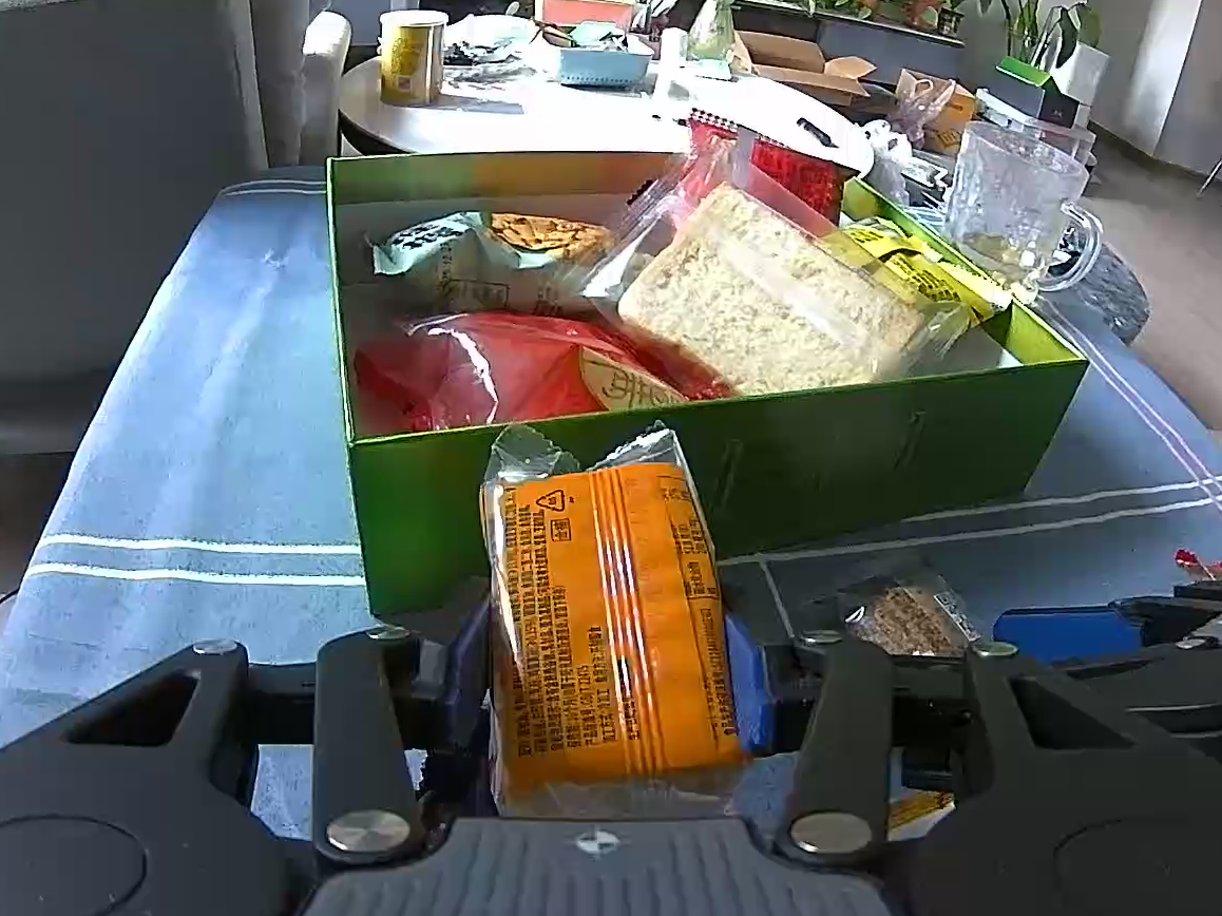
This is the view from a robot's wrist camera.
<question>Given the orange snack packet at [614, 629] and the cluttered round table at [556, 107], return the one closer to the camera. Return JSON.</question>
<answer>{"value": "orange snack packet"}</answer>
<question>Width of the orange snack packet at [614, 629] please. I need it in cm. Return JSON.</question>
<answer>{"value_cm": 4}</answer>
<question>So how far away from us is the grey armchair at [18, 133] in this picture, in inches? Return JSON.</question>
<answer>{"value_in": 17}</answer>
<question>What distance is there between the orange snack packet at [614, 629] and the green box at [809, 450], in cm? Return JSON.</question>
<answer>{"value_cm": 14}</answer>
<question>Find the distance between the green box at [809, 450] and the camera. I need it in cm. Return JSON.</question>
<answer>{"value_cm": 24}</answer>
